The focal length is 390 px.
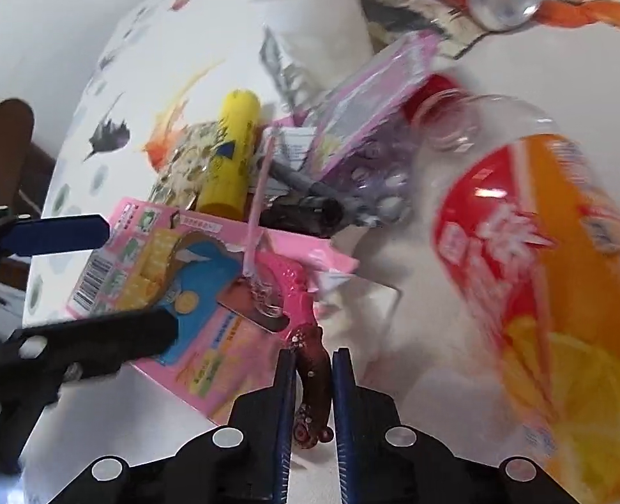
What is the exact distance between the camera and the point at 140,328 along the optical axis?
0.362 feet

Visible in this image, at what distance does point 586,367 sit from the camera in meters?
0.072

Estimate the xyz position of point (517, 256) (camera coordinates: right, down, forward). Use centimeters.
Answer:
(5.4, 0.1, 9.2)

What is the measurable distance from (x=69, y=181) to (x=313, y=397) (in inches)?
14.74

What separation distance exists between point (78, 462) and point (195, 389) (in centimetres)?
12.6

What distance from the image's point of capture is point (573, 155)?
97 millimetres

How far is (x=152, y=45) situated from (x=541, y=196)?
0.532 metres

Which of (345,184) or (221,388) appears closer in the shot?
(221,388)

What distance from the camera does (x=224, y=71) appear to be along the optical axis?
1.045ft

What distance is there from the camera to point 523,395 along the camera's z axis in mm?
90

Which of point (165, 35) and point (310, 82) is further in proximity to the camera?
point (165, 35)

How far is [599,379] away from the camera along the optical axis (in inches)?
2.70

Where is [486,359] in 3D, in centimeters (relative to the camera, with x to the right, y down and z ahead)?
(6.6, 4.0, 13.3)

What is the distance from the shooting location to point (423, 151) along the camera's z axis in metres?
0.187

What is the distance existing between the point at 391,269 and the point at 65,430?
0.228 meters

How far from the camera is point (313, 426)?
11.5 centimetres

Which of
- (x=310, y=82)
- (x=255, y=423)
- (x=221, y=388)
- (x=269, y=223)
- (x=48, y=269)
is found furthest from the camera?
(x=48, y=269)
